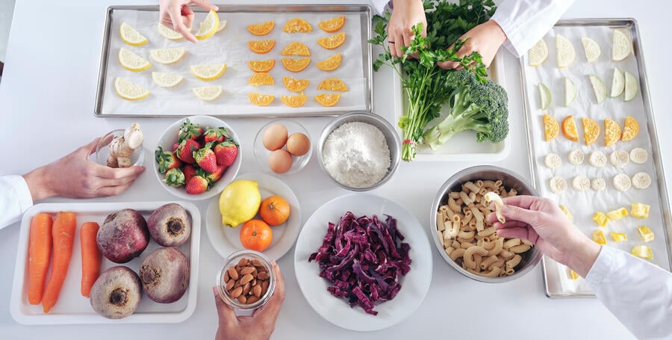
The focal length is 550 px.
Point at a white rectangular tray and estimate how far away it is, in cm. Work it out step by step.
Location: (72, 281)
Edge pixels: (14, 279), (198, 261)
Span in pixels = √((198 - 14)² + (279 - 261)²) = 185 px
Physical span ≈ 33.3 cm
Distance = focal length × physical span / span in pixels = 550 × 33.3 / 185 = 99.0 cm
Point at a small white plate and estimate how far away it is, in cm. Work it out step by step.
Location: (321, 285)
Edge pixels: (303, 226), (421, 301)
Span in pixels = √((421 - 303)² + (301 - 226)²) = 140 px
Physical span ≈ 24.9 cm
Distance = focal length × physical span / span in pixels = 550 × 24.9 / 140 = 97.8 cm
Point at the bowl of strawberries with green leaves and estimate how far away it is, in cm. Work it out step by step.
Location: (197, 157)
Edge pixels: (159, 180), (235, 134)
Span in pixels = √((235 - 159)² + (180 - 134)²) = 89 px
Physical span ≈ 16.2 cm
Distance = focal length × physical span / span in pixels = 550 × 16.2 / 89 = 100.1 cm
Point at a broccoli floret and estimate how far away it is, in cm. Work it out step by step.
Location: (472, 110)
Edge pixels: (422, 135), (505, 93)
Span in pixels = √((505 - 422)² + (135 - 93)²) = 93 px
Physical span ≈ 17.2 cm
Distance = focal length × physical span / span in pixels = 550 × 17.2 / 93 = 101.7 cm
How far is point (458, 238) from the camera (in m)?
1.00
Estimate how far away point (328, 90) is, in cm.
111.2
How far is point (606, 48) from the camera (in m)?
1.14
